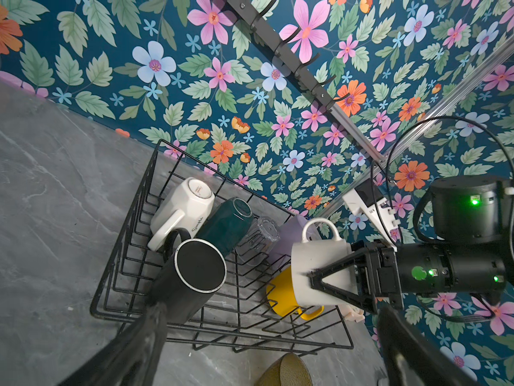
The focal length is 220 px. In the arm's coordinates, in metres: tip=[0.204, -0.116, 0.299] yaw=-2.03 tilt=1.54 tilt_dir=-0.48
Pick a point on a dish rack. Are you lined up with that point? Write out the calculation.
Dish rack: pixel (131, 214)
Spot straight below the gripper: below the picture
Gap right in the picture ≈ -0.096 m
Gap up in the picture ≈ 0.179 m
Picture right, in the arm's axes = (cos(yaw), sin(yaw)) = (cos(-2.03), sin(-2.03)) = (-0.443, -0.896)
Picture up, in the arm's axes = (-sin(yaw), cos(yaw)) = (0.896, -0.443)
Move = gap right · picture right + gap up · picture up = -0.096 · (-0.443, -0.896) + 0.179 · (0.896, -0.443) = (0.203, 0.007) m
Target = tip + move = (0.204, -0.116) + (0.203, 0.007) = (0.407, -0.109) m
Length of the move = √(0.203² + 0.007²) = 0.203 m
Lined up (within 0.02 m)? 0.203 ≥ 0.02, so no
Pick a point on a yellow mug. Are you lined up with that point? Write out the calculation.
Yellow mug: pixel (282, 293)
Spot straight below the gripper: below the picture
Gap right in the picture ≈ 0.212 m
Gap up in the picture ≈ 0.250 m
Picture right, in the arm's axes = (cos(yaw), sin(yaw)) = (cos(-2.03), sin(-2.03)) = (-0.443, -0.896)
Picture up, in the arm's axes = (-sin(yaw), cos(yaw)) = (0.896, -0.443)
Move = gap right · picture right + gap up · picture up = 0.212 · (-0.443, -0.896) + 0.250 · (0.896, -0.443) = (0.130, -0.301) m
Target = tip + move = (0.204, -0.116) + (0.130, -0.301) = (0.334, -0.417) m
Length of the move = √(0.130² + (-0.301)²) = 0.328 m
Lined up (within 0.02 m)? 0.328 ≥ 0.02, so no
